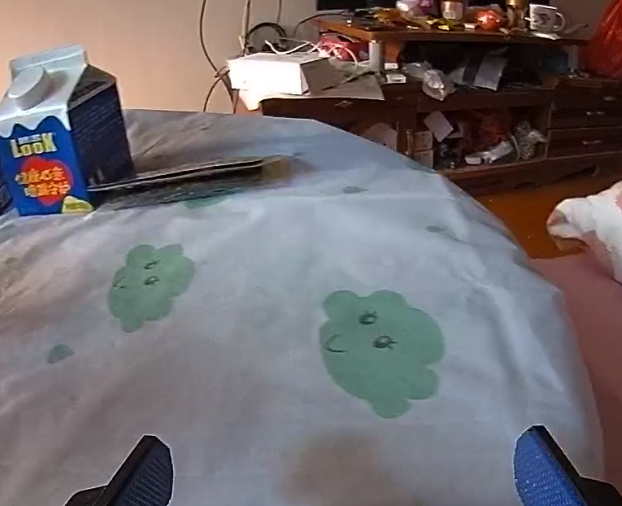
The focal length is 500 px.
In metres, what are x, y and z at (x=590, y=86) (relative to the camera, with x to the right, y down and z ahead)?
(0.995, -0.629, 1.549)

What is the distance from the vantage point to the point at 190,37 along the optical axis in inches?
60.61

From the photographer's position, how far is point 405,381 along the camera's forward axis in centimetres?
16.5

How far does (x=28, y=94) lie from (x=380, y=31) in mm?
1189

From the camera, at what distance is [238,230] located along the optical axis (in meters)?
0.266

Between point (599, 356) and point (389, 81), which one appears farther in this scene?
point (389, 81)

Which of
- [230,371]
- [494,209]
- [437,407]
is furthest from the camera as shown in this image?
[494,209]

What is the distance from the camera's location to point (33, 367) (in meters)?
0.194

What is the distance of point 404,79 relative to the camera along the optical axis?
4.428 feet

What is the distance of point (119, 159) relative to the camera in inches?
14.01

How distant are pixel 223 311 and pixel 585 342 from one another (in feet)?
1.087

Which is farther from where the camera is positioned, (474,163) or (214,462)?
(474,163)

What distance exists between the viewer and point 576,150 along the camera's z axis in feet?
5.549

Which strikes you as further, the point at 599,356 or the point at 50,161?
the point at 599,356

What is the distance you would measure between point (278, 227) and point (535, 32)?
1.518m

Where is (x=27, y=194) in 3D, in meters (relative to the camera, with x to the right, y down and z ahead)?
(-0.206, -0.047, 0.322)

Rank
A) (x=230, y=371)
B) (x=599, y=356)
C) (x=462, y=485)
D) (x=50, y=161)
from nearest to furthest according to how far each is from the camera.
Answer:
(x=462, y=485)
(x=230, y=371)
(x=50, y=161)
(x=599, y=356)

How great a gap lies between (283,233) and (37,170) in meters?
0.193

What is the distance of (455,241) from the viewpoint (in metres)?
0.233

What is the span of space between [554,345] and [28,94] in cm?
32.8

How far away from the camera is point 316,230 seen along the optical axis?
25.4 centimetres

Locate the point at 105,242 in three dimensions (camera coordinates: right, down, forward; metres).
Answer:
(-0.120, -0.008, 0.277)

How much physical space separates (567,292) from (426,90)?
3.443 ft
